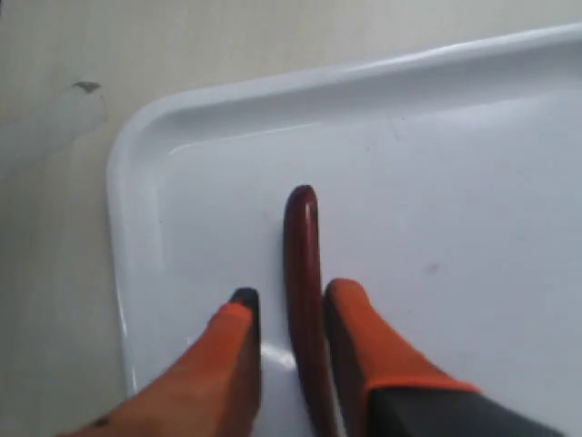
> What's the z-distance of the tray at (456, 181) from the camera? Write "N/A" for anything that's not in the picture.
about 15.7 centimeters
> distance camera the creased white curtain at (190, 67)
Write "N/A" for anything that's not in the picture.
N/A
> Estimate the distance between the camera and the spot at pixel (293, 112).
about 16.7 centimeters
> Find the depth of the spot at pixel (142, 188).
about 17.8 centimeters
